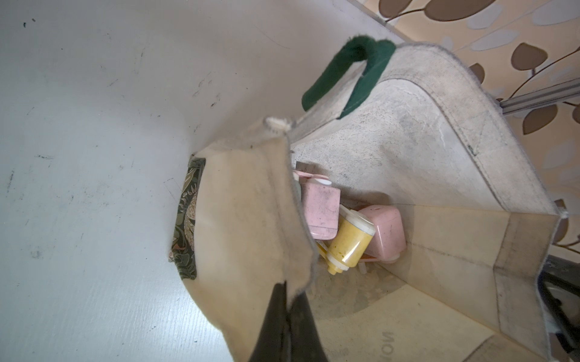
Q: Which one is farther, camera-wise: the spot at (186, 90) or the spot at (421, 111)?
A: the spot at (186, 90)
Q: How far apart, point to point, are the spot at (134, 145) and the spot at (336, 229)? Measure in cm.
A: 26.4cm
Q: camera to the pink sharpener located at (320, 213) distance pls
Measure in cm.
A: 24.4cm
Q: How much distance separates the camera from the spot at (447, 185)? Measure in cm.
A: 24.7cm
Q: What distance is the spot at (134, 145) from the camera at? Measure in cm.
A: 24.4cm
